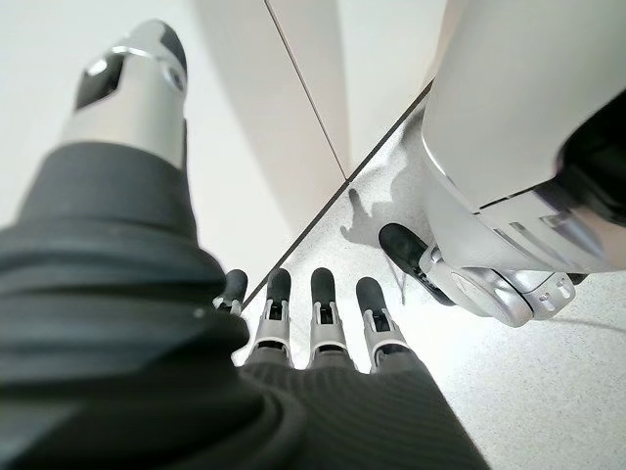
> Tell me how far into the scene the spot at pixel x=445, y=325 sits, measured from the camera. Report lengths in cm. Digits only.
59.4
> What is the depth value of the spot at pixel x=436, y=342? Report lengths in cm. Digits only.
59.3
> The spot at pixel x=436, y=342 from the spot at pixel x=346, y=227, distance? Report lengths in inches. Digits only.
10.9
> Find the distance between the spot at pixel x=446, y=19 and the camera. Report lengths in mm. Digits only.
485
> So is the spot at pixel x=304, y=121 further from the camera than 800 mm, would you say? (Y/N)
N
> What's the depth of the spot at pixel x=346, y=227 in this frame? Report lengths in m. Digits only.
0.673
